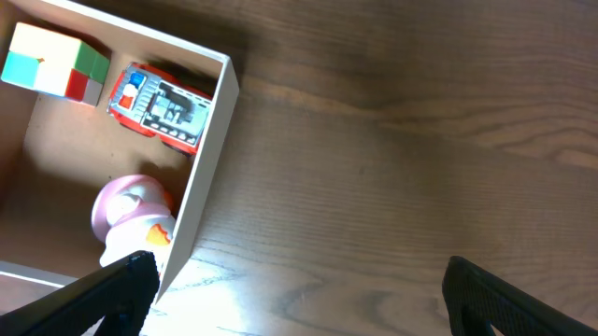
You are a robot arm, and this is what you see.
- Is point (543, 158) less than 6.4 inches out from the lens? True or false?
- false
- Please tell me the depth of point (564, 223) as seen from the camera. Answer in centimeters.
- 35.9 centimeters
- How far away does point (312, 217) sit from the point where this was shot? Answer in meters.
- 0.325 meters
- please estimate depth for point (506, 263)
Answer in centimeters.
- 35.1 centimeters
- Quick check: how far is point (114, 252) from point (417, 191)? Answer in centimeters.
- 29.3 centimeters
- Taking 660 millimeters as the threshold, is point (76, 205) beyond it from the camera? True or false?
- false
